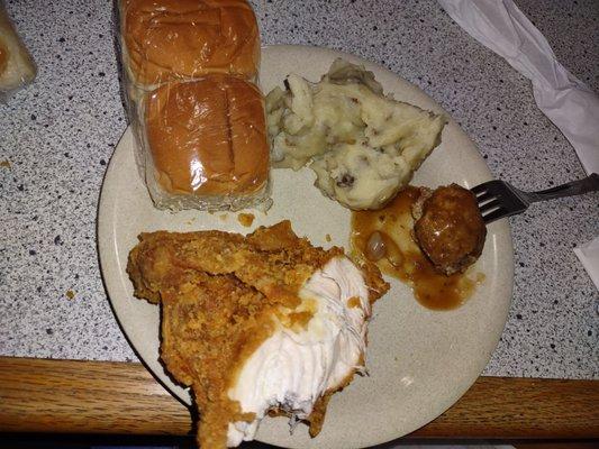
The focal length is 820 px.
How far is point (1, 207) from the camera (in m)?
0.471
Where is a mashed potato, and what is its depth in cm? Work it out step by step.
Location: (350, 134)
Opposite edges: (266, 104), (421, 161)
Span in the image = sqrt((421 - 266)^2 + (161 - 104)^2) = 165 px
True span: about 10.3 cm
Depth = focal length * true span / span in the image = 820 * 10.3 / 165 = 51.2 cm
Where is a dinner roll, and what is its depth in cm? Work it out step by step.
Location: (208, 140)
Opposite edges: (189, 82), (227, 202)
Span in the image = sqrt((227 - 189)^2 + (202 - 82)^2) = 126 px
True span: about 7.1 cm
Depth = focal length * true span / span in the image = 820 * 7.1 / 126 = 46.2 cm
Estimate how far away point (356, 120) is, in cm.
51.4
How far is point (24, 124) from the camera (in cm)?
49.3
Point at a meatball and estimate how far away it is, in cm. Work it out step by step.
Location: (448, 228)
Opposite edges: (439, 188), (460, 271)
Span in the image = sqrt((460 - 439)^2 + (271 - 188)^2) = 86 px
True span: about 5.3 cm
Depth = focal length * true span / span in the image = 820 * 5.3 / 86 = 50.5 cm
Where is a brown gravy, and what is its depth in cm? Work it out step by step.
Location: (407, 254)
Opposite edges: (366, 211), (456, 307)
Span in the image = sqrt((456 - 366)^2 + (307 - 211)^2) = 132 px
True span: about 8.3 cm
Depth = focal length * true span / span in the image = 820 * 8.3 / 132 = 51.6 cm
